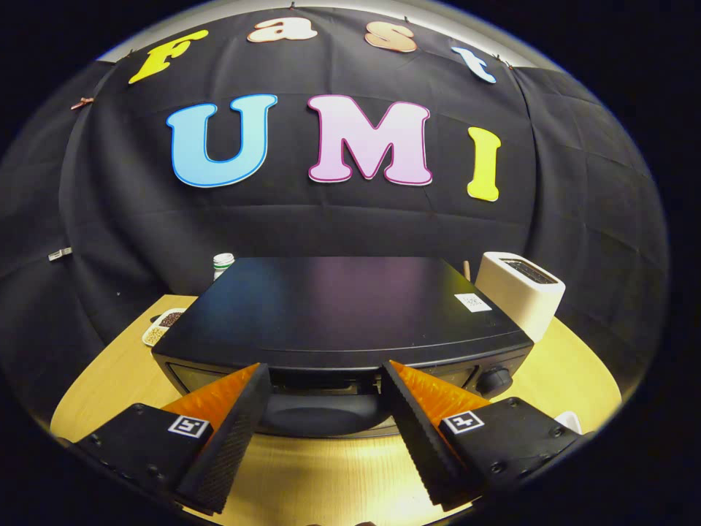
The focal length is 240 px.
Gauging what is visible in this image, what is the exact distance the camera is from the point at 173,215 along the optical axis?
0.542 metres

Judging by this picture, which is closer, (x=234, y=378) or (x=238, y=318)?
(x=234, y=378)

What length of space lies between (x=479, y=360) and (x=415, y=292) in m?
0.113

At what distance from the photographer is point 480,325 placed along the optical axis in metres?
0.191

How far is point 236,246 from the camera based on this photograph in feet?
2.068

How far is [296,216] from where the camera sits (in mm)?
640

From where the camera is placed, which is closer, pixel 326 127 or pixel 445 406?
pixel 445 406

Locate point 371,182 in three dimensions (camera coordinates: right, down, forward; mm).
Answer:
(63, -263, 646)

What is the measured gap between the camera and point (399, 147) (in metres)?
0.619

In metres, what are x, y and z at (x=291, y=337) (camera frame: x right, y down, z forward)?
(-0.044, 0.065, 0.170)

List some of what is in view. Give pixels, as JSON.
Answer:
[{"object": "table", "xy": [94, 380]}]

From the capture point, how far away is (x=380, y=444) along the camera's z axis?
0.707 ft

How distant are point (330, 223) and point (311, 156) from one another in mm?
223

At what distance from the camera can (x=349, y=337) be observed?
17.5 centimetres

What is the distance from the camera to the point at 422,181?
0.675 m

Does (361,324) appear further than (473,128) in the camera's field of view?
No

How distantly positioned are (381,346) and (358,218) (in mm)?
559

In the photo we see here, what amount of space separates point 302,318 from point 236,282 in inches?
4.32
